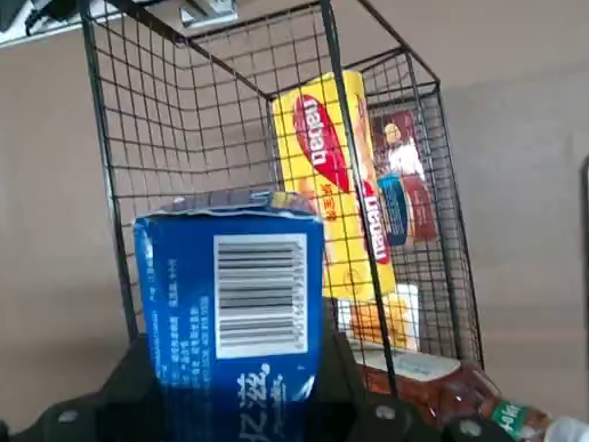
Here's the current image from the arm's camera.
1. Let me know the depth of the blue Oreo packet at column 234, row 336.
4.3 inches
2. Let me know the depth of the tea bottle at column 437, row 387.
12.3 inches
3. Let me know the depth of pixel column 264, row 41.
23.8 inches
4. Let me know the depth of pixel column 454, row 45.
21.9 inches
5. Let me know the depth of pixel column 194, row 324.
4.3 inches
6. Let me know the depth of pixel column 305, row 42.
23.3 inches
